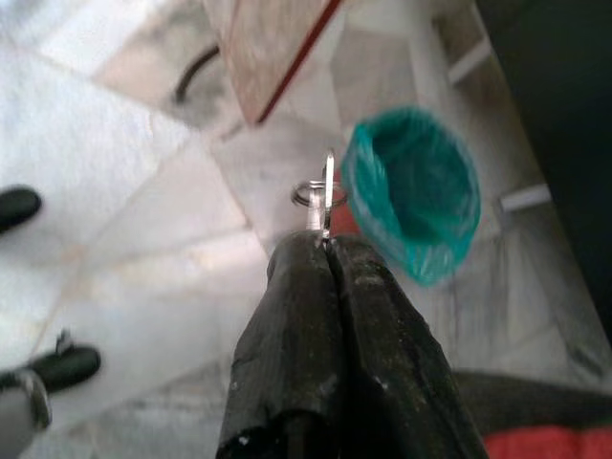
<question>please estimate depth for the surface at (247, 206)
[mm] Number only.</question>
<answer>861</answer>
<question>please estimate depth for the surface at (418, 320)
[mm] Number only.</question>
<answer>65</answer>
<question>please estimate depth for the surface at (84, 276)
[mm] Number only.</question>
<answer>729</answer>
